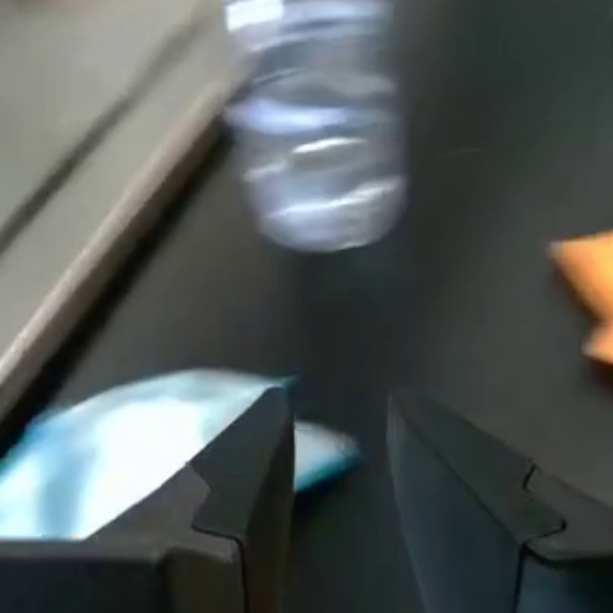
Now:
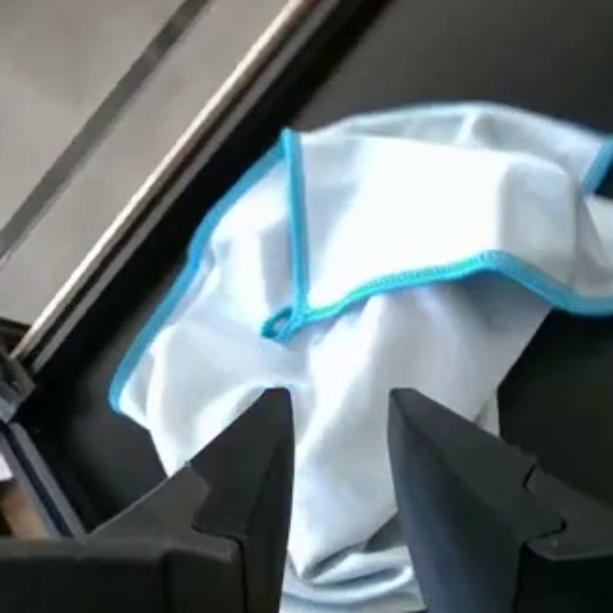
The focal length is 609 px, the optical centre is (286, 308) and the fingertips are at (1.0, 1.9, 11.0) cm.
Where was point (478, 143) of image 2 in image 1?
[196, 396]
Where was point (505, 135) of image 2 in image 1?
[208, 391]
